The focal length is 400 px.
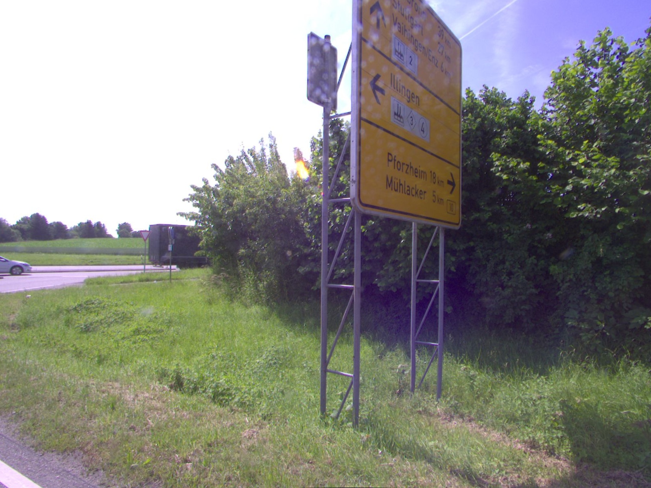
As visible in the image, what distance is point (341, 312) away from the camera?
365 inches

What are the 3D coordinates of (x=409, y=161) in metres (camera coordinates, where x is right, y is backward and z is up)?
(0.94, -4.42, 0.89)

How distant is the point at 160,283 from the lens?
20.4 metres

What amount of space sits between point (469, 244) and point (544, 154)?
6.81 ft

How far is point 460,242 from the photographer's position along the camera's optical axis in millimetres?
7619

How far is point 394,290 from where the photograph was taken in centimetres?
916

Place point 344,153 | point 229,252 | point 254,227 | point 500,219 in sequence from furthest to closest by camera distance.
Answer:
point 229,252 → point 254,227 → point 500,219 → point 344,153

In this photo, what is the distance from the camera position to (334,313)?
9.18 m

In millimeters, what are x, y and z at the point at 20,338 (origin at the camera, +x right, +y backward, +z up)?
(-5855, -8018, -1762)

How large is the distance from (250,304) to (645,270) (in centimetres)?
900

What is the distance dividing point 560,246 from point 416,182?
14.5 feet

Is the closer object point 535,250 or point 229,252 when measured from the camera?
point 535,250

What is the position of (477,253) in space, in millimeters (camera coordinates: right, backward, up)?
(3018, -7752, -179)

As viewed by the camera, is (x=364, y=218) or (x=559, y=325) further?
(x=364, y=218)

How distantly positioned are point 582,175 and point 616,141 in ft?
3.02

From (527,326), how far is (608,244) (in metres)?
1.77

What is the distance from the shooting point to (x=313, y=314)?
9.62 meters

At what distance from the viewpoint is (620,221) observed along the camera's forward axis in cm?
613

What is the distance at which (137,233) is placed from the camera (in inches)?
1067

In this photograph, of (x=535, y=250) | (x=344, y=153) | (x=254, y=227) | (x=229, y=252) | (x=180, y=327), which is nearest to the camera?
(x=344, y=153)

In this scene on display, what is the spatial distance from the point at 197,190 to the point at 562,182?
494 inches

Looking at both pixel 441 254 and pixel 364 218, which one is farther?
pixel 364 218

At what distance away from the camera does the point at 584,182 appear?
6020 mm
